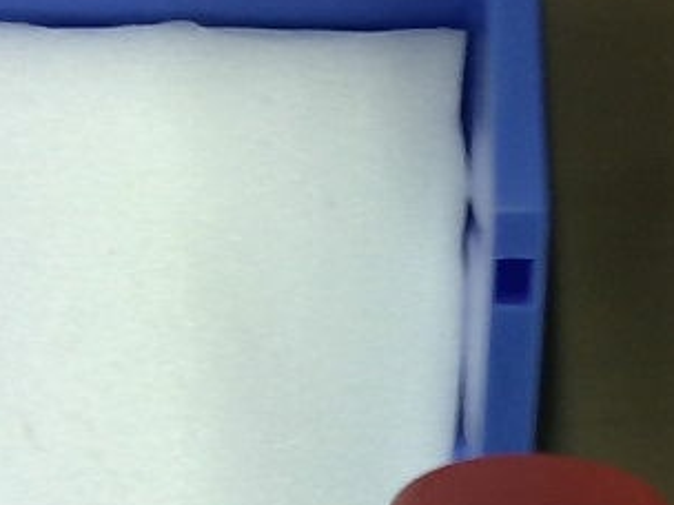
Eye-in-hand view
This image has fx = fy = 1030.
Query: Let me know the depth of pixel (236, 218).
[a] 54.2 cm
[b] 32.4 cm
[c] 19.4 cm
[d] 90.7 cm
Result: b
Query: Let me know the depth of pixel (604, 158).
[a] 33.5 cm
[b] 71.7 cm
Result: a
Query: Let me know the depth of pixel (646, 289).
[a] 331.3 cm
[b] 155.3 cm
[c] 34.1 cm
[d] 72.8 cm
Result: c
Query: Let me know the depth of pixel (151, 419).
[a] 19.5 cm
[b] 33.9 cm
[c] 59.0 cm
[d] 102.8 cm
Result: b
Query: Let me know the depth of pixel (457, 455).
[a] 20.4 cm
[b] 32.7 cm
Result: b
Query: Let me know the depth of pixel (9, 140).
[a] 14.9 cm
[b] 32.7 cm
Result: b
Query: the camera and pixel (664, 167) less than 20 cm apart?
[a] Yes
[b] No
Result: b
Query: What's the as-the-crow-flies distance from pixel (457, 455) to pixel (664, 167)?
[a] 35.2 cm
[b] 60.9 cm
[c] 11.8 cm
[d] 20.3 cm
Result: c
